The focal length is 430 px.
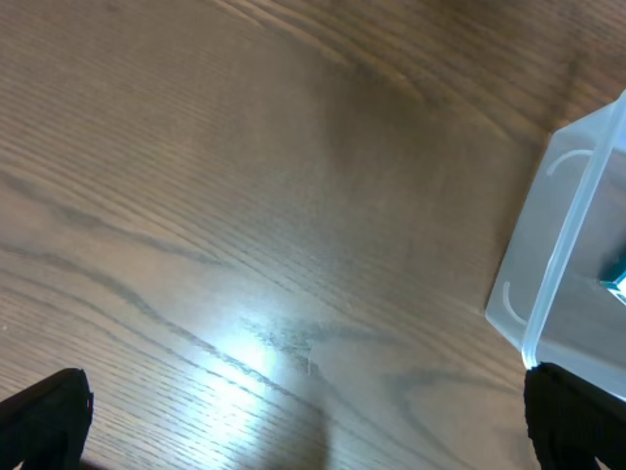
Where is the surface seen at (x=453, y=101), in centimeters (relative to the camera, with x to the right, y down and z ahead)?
(10.9, -10.4, 32.6)

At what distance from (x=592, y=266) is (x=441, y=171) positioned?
0.469ft

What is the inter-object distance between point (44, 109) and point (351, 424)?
13.85 inches

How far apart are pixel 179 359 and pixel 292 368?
0.303 feet

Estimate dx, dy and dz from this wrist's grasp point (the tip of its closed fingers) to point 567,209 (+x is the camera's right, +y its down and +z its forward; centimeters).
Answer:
(14.9, -4.9, 14.9)

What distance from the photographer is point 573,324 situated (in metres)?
0.333

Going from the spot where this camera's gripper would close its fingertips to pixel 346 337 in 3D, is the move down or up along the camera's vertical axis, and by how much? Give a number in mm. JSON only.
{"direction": "down", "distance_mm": 48}

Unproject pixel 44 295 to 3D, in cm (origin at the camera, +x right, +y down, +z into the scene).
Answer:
(-21.7, 4.9, 34.5)

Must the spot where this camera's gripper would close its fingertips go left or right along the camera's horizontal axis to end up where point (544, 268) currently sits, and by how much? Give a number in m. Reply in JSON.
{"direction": "right", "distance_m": 0.142}

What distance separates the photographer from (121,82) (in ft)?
1.095

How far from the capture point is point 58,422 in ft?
0.261

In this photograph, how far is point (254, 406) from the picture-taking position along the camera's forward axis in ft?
1.132

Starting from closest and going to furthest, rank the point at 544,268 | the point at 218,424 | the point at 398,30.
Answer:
the point at 544,268 < the point at 398,30 < the point at 218,424

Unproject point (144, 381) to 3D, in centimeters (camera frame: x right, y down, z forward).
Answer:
(-13.8, 12.0, 34.7)

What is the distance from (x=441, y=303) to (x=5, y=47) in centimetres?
39.9

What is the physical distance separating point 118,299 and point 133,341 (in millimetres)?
36

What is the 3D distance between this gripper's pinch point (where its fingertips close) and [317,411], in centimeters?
27.1

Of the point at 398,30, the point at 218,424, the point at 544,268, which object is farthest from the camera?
the point at 218,424

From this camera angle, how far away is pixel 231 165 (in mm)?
335

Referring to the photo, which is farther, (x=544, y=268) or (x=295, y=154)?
(x=295, y=154)

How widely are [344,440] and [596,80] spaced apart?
13.72 inches

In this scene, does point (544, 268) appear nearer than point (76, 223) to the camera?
Yes

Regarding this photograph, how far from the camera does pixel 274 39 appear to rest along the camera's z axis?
0.328 m

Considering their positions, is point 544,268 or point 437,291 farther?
point 437,291

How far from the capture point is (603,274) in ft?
1.082

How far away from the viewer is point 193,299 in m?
0.342

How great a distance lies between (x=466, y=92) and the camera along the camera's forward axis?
32.6 cm
